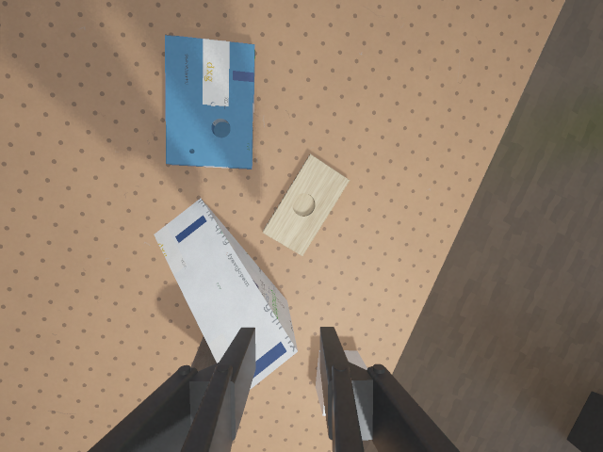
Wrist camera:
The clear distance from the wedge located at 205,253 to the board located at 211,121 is 2.8 cm.
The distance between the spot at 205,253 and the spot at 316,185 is 11.5 cm.
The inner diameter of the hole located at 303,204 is 2.2 cm.
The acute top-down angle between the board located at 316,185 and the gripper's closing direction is 58 degrees.
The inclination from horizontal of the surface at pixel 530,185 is 0 degrees.
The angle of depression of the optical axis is 80 degrees.
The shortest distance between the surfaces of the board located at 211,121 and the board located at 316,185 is 3.8 cm.
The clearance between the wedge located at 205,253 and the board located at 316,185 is 2.4 cm.
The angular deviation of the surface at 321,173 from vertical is 90 degrees.
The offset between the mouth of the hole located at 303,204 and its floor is 0.6 cm.
